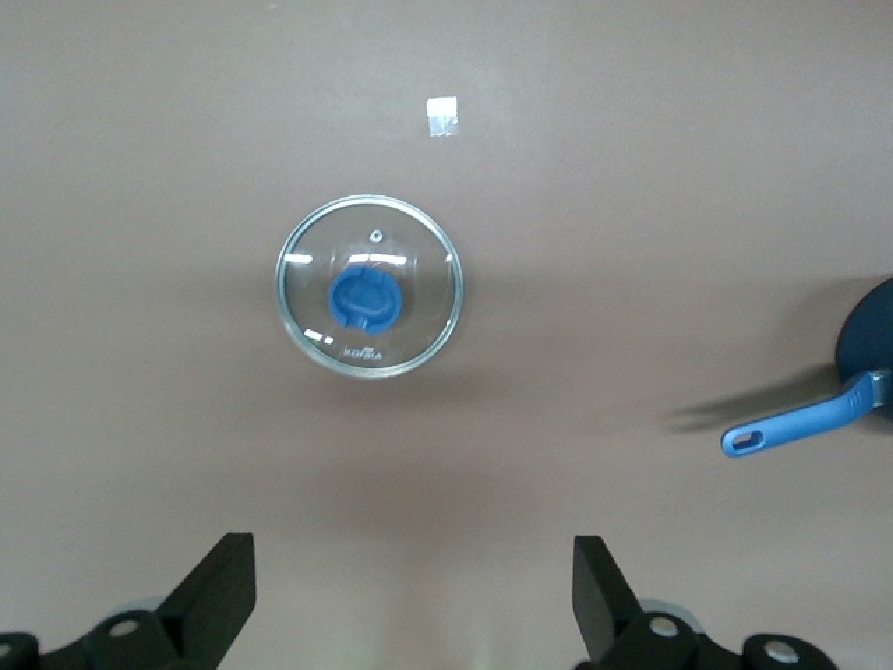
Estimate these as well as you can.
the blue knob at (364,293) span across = 0.063 m
